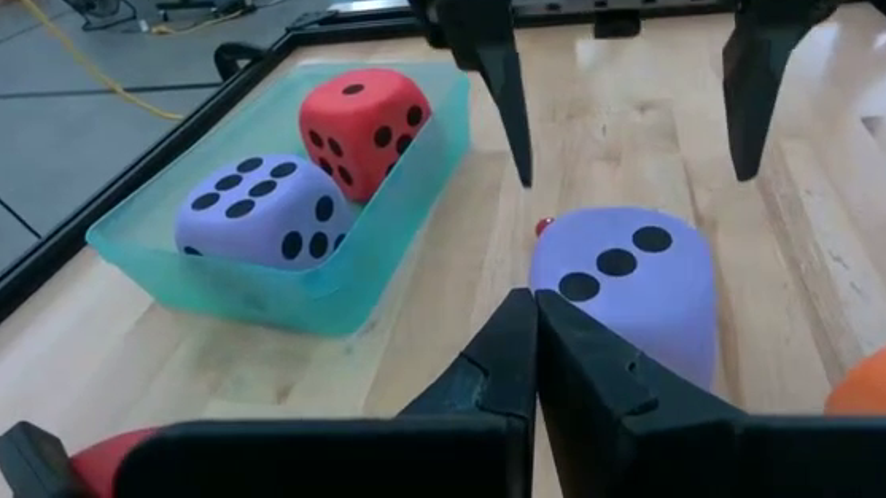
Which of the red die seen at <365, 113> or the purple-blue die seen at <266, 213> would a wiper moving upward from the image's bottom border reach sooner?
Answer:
the purple-blue die
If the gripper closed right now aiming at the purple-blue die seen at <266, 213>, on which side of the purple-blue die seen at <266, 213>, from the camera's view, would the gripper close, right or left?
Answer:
right
